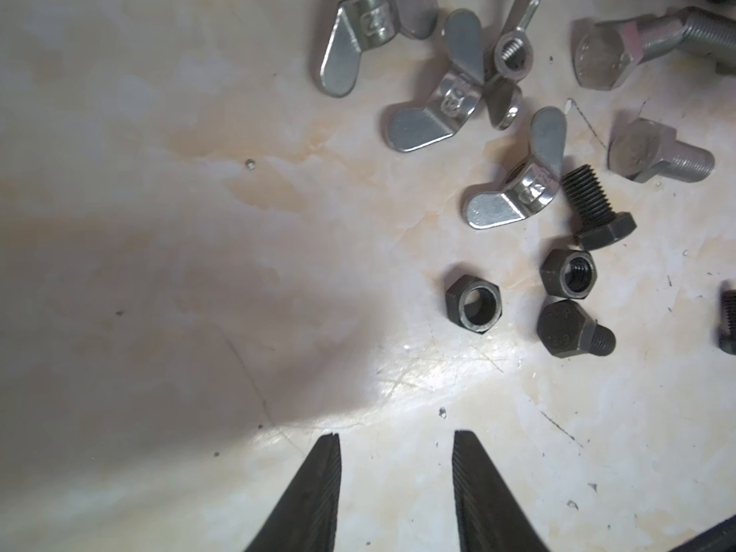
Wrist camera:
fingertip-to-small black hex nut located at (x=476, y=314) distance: 0.066 metres
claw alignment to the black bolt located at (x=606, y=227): right by 0.090 metres, up by 0.040 metres
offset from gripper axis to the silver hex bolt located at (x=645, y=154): right by 0.110 metres, up by 0.064 metres
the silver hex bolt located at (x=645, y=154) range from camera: 0.144 metres
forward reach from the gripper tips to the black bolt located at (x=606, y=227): 0.069 metres
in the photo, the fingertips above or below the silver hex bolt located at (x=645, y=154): below
